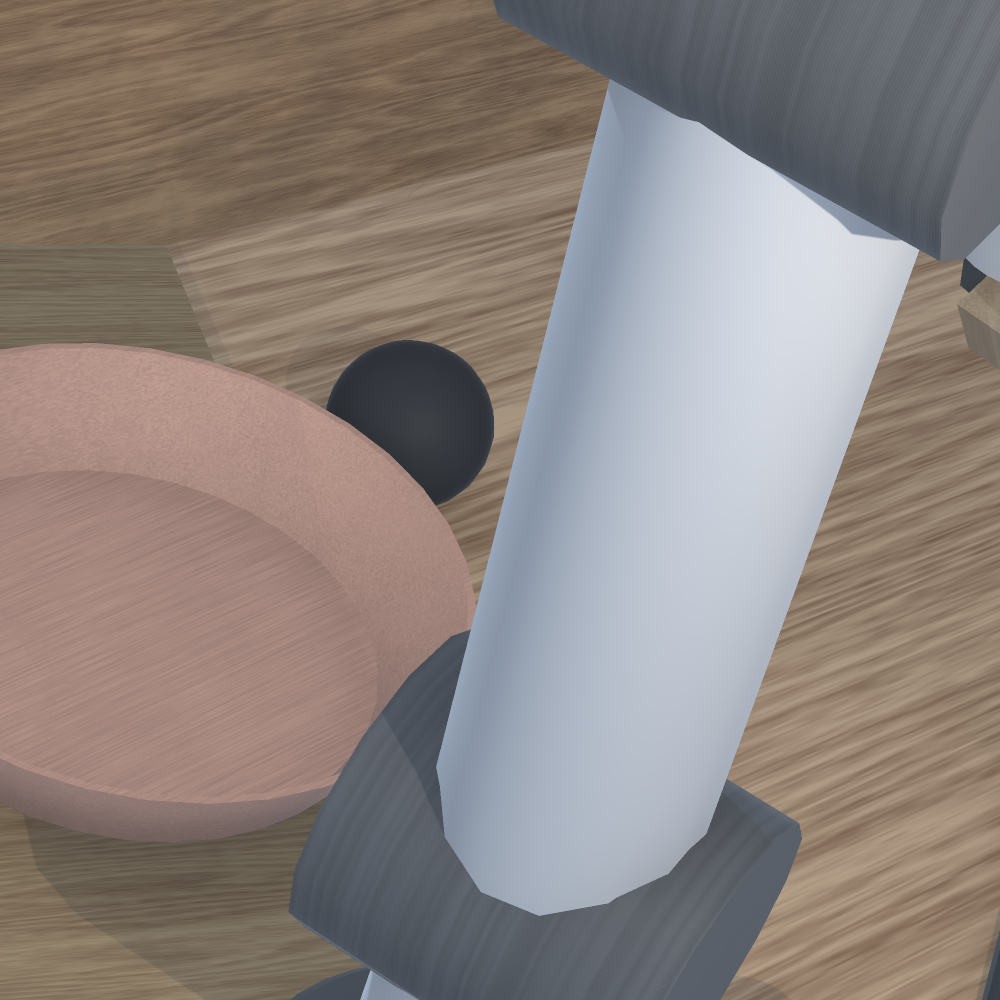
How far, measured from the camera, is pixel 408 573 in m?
1.187

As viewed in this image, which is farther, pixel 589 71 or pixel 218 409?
pixel 589 71

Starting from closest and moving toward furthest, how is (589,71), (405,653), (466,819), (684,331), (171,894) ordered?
(684,331), (466,819), (171,894), (405,653), (589,71)

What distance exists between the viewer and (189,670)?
1.150m

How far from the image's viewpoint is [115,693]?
1.132m

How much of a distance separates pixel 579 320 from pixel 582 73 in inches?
53.66

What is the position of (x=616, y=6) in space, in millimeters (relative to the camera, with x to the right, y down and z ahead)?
(24, -100, 643)

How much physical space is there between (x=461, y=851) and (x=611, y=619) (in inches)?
4.76

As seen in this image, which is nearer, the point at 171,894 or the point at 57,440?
the point at 171,894

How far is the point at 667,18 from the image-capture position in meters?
0.637

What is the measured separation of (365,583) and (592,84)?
94.0 cm

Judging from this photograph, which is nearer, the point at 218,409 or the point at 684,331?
the point at 684,331

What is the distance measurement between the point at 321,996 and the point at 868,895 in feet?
0.804

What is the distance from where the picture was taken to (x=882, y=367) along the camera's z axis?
142.1cm

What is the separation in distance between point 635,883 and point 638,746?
0.064 metres

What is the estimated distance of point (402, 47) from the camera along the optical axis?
6.335 feet

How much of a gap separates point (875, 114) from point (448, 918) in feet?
1.072

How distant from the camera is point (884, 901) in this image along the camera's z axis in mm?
1160

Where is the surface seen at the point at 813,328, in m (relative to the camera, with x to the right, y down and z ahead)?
(0.069, -0.038, 0.699)

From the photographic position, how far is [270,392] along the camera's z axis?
1.221m

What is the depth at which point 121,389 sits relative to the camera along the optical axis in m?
1.218

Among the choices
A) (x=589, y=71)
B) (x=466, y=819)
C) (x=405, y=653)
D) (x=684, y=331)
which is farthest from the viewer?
(x=589, y=71)

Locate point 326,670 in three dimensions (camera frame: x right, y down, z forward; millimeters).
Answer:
(-64, 63, 1169)
